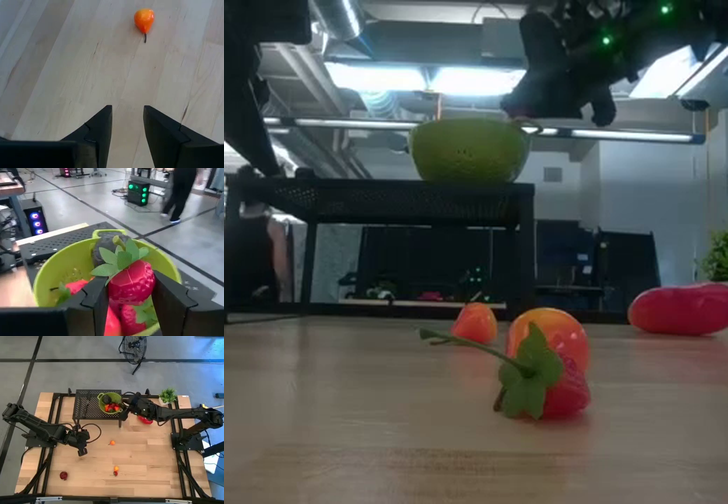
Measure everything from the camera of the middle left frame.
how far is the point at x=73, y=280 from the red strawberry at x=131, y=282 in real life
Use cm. roughly 13.7 centimeters
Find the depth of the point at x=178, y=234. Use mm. About 2386 millimeters from the camera.
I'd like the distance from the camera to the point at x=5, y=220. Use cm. I'd say 229.7 centimeters.
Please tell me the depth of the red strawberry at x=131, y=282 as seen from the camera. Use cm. Somewhere near 8.8 centimeters.
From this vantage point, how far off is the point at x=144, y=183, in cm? Close to 321.8 centimeters.
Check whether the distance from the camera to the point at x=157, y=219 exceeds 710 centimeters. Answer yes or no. no
